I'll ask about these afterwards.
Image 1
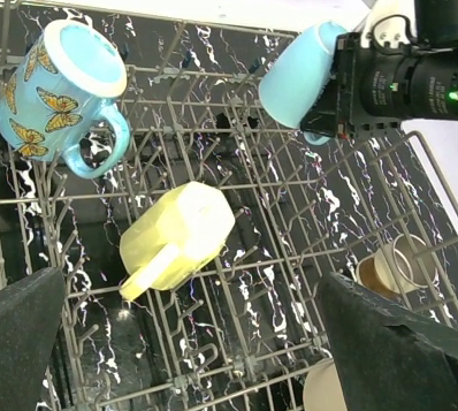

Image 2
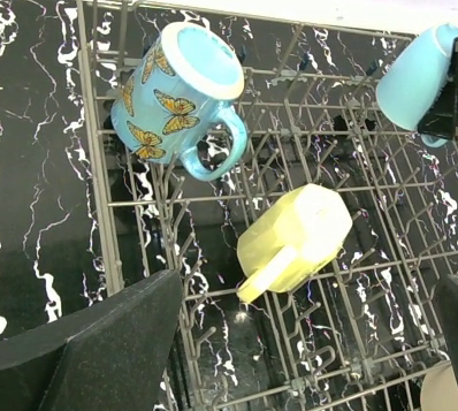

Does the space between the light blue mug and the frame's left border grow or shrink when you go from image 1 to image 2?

grow

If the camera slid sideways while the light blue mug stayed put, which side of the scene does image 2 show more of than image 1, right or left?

left

